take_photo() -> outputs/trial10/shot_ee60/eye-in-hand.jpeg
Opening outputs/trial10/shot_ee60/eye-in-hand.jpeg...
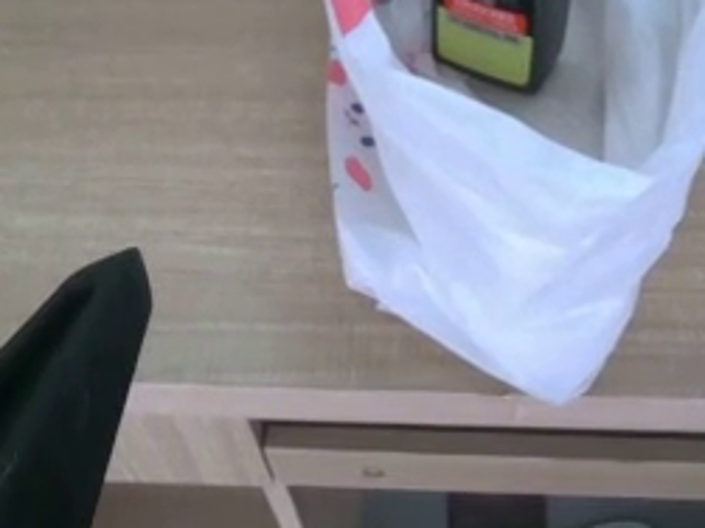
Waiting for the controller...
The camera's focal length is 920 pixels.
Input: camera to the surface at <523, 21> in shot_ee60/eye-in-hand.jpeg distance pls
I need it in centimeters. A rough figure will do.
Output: 41 cm
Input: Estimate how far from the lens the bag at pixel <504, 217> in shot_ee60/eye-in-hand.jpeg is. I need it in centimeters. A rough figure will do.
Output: 27 cm
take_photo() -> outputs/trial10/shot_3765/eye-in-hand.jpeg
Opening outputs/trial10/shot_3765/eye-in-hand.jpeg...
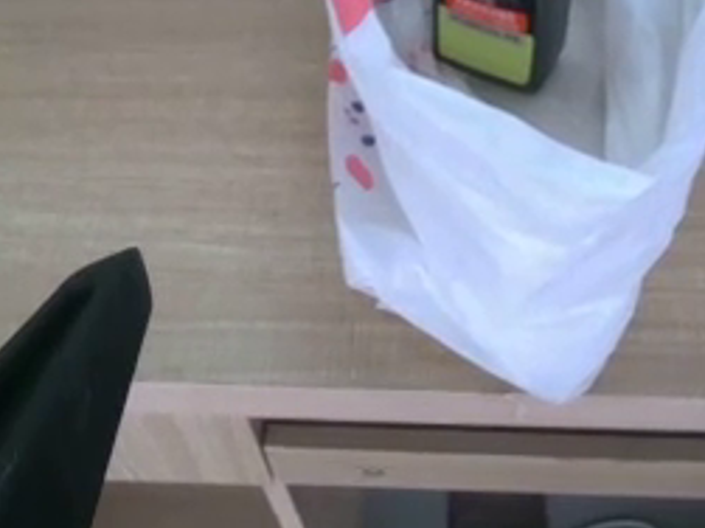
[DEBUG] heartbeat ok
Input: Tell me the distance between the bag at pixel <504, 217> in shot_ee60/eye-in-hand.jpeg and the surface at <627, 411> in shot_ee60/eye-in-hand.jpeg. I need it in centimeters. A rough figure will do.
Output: 12 cm
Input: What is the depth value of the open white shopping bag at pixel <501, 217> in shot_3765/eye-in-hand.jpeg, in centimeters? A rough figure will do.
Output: 27 cm
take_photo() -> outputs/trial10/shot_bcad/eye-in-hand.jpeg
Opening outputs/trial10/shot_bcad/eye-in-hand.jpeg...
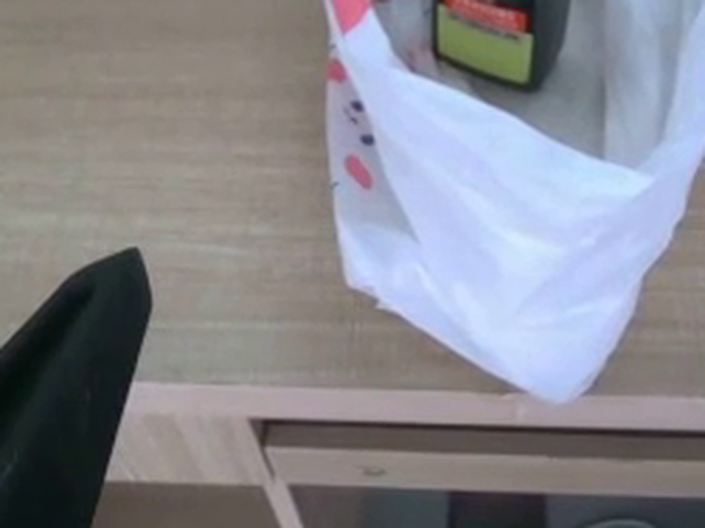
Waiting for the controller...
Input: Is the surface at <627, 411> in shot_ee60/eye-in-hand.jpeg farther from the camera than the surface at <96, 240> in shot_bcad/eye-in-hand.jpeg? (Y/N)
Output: N
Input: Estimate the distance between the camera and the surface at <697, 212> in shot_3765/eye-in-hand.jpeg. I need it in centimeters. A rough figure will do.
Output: 40 cm
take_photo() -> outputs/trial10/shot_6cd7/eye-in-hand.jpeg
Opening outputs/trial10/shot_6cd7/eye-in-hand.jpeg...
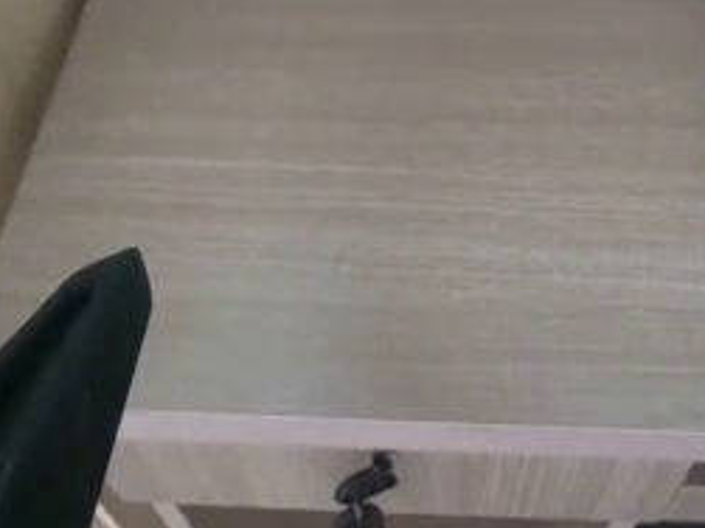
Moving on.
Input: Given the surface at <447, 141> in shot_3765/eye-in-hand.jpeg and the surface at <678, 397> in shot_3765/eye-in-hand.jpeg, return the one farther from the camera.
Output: the surface at <678, 397> in shot_3765/eye-in-hand.jpeg
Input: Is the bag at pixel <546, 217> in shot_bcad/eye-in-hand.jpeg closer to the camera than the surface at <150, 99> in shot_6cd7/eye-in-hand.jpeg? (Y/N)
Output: Y
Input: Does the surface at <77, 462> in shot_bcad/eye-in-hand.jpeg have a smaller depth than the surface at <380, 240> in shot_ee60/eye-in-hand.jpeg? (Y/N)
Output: Y
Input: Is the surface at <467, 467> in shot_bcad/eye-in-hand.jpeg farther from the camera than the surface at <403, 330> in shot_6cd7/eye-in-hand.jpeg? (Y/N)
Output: Y
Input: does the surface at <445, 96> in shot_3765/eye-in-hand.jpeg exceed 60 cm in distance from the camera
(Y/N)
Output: N
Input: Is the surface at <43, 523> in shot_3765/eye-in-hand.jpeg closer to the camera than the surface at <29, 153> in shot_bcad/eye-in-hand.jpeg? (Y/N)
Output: Y
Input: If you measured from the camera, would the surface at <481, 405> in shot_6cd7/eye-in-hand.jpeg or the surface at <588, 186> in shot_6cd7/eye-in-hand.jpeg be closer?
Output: the surface at <481, 405> in shot_6cd7/eye-in-hand.jpeg
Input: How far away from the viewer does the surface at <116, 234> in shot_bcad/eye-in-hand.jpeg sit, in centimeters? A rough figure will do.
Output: 41 cm
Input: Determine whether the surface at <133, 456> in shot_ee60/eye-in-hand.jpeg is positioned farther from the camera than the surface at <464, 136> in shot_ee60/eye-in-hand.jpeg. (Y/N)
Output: Y
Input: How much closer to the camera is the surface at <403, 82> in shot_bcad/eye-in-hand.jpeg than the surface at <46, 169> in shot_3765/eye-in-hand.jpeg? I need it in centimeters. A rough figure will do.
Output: 15 cm
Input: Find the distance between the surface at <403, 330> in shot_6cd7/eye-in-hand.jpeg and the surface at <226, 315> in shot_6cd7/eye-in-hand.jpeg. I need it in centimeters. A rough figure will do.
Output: 7 cm
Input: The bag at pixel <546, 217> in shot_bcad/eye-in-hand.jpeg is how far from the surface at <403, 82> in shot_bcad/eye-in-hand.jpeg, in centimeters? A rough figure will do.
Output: 6 cm
